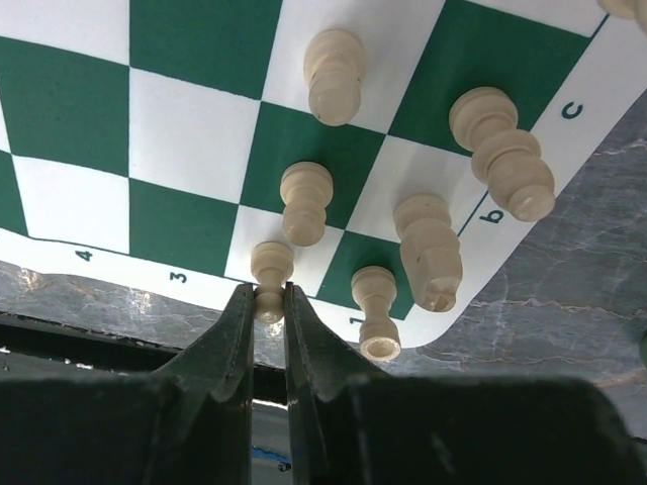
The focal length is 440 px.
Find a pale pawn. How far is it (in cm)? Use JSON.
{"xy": [374, 283], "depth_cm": 15.5}
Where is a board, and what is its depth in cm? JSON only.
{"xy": [80, 131], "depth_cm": 13.2}
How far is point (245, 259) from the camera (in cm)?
16.3
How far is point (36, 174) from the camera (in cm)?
14.5
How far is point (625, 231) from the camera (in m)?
0.141
